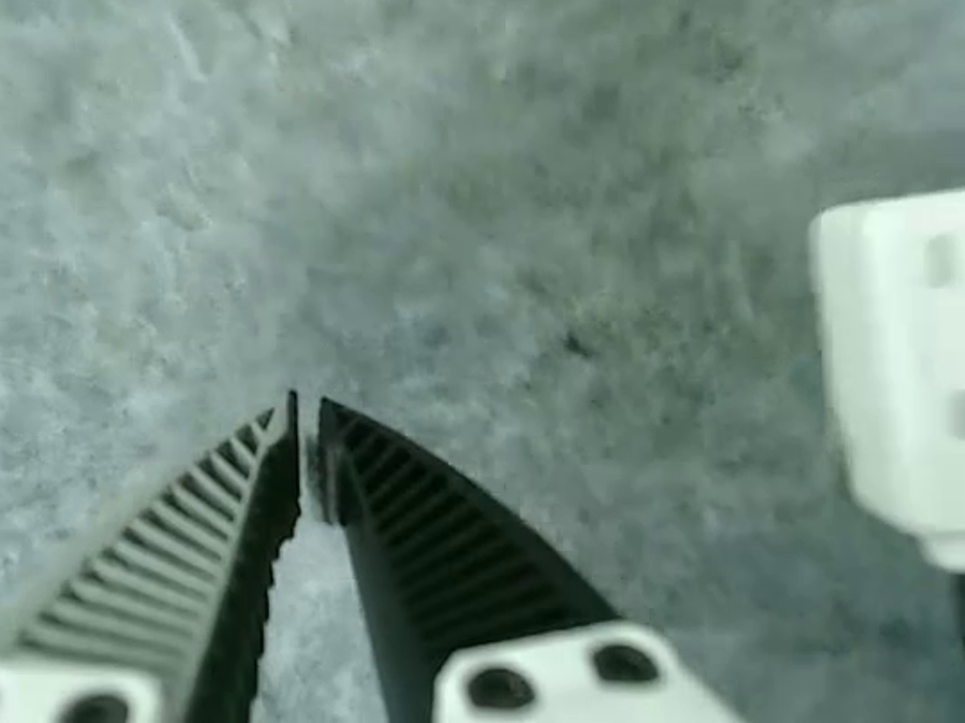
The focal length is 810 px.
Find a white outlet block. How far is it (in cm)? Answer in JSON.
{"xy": [886, 255], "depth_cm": 11.2}
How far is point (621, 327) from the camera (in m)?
0.133
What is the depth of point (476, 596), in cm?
8.4
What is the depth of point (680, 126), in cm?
13.1
